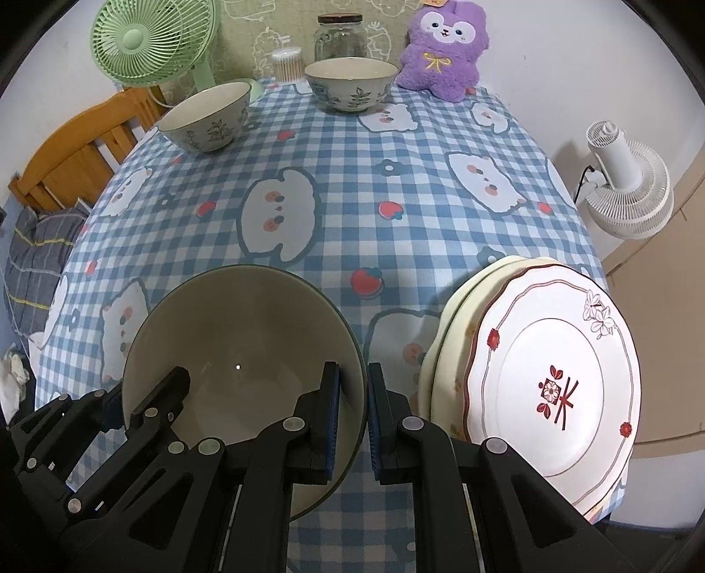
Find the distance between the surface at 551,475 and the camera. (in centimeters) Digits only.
11.8

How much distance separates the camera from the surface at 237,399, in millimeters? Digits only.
150

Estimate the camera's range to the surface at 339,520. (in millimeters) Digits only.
137

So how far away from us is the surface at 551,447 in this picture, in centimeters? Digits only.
12.7

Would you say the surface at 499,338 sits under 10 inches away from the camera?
Yep

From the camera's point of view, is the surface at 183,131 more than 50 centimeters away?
Nope

